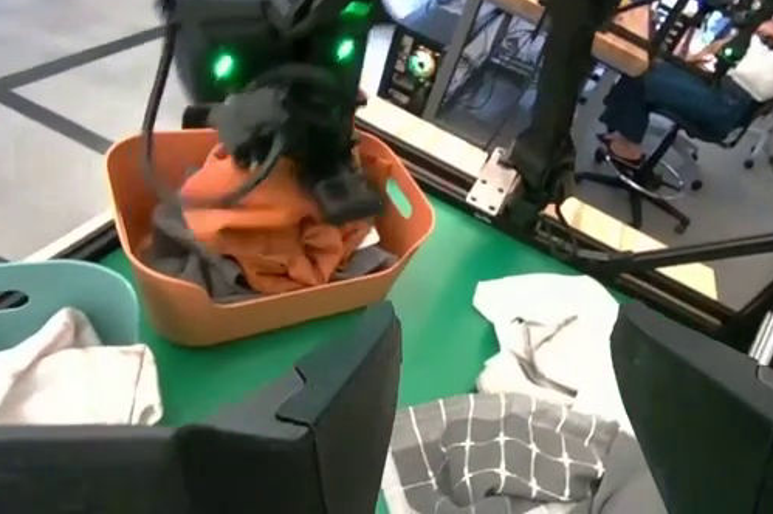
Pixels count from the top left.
Which vertical line of a 3x3 composition grid lies farther from the teal basket at 59,284: left or right?
right
Facing the lens head-on, would the teal basket at 59,284 be off to your right or left?
right
